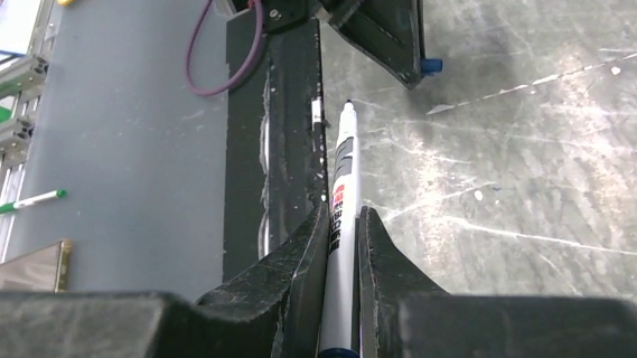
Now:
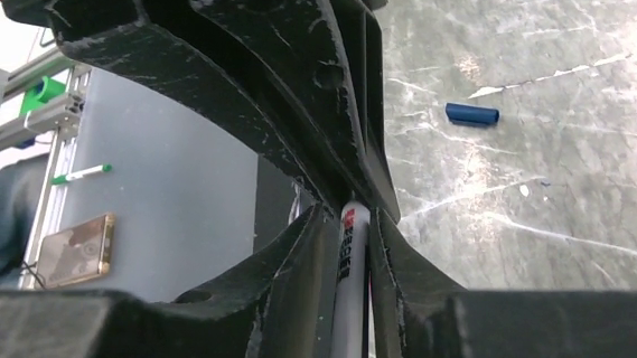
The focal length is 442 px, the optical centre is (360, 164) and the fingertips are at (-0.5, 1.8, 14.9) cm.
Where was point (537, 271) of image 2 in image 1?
[493, 266]
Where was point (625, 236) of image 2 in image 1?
[566, 230]
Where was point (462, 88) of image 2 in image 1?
[420, 106]
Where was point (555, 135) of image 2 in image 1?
[503, 146]
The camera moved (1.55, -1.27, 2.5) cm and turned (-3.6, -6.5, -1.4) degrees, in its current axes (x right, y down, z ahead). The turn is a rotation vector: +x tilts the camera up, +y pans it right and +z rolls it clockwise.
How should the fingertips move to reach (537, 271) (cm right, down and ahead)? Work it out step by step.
Same point in image 1: (493, 266)
Lens distortion: small
Corrected for the turn = (493, 266) rotated by (3.6, 6.5, 1.4) degrees = (545, 245)
Disparity in y = 245 - 271 = -26 px
Pixels from centre = 245 - 164 = 81 px
Depth = (focal length * move down - pixels from centre * move ahead) / disparity = (442 * (-1.27) - 81 * 2.5) / (-26) = (-561.34 - 202.5) / (-26) = -763.84 / (-26) = 29.4 cm
Right of the camera ≈ 11.9 cm
Down from the camera ≈ 7.2 cm
From the fingertips = (right, down, depth) - fingertips = (11.9, 7.2, 29.4) - (-0.5, 1.8, 14.9) = (12.4, 5.4, 14.5) cm
Between the fingers? no
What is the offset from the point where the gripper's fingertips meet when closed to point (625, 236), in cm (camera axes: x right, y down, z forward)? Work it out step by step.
Same point in image 1: (566, 230)
Lens distortion: small
Corrected for the turn = (566, 230) rotated by (3.6, 6.5, 1.4) degrees = (627, 211)
Disparity in y = 211 - 236 = -25 px
Pixels from centre = 211 - 164 = 47 px
Depth = (focal length * move down - pixels from centre * move ahead) / disparity = (442 * (-1.27) - 47 * 2.5) / (-25) = (-561.34 - 117.5) / (-25) = -678.84 / (-25) = 27.2 cm
Right of the camera ≈ 16.5 cm
Down from the camera ≈ 4.5 cm
From the fingertips = (right, down, depth) - fingertips = (16.5, 4.5, 27.2) - (-0.5, 1.8, 14.9) = (17.0, 2.7, 12.3) cm
Between the fingers? no
